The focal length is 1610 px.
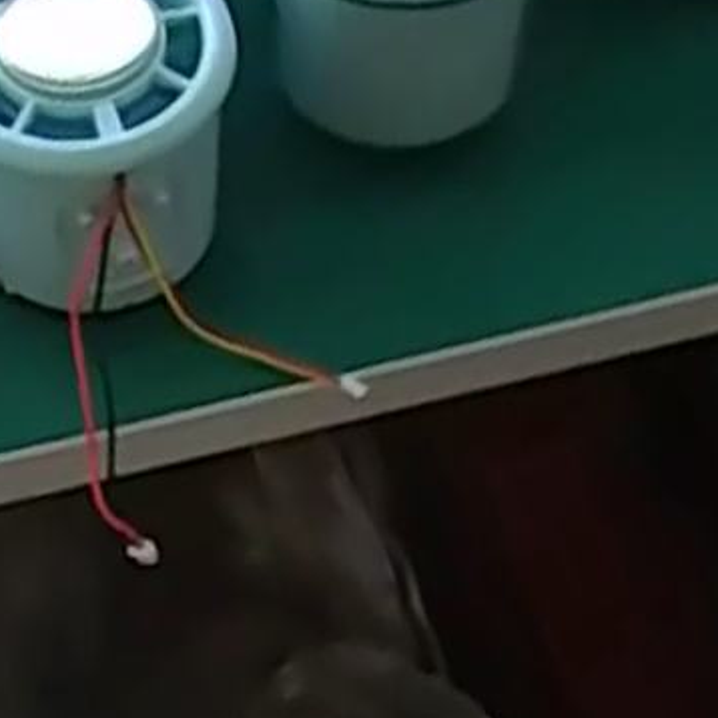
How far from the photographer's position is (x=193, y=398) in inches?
12.27

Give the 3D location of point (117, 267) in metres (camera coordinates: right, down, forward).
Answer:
(-0.045, -0.017, 0.301)

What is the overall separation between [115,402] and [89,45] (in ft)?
0.22

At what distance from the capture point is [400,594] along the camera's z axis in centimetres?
53.0

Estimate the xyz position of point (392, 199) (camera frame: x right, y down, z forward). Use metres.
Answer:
(0.007, -0.036, 0.366)

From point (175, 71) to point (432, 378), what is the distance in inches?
3.40

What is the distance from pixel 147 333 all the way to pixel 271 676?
0.15m

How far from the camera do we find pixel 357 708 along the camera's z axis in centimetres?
44.7

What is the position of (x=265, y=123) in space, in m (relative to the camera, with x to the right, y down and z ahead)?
(-0.020, -0.051, 0.349)

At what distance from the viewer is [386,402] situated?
1.102 feet

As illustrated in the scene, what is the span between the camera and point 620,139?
38.7 cm

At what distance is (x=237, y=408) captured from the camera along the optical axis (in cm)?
31.5

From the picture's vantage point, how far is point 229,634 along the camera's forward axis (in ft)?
1.47

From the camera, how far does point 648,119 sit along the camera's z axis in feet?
1.26

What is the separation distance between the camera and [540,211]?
385 mm
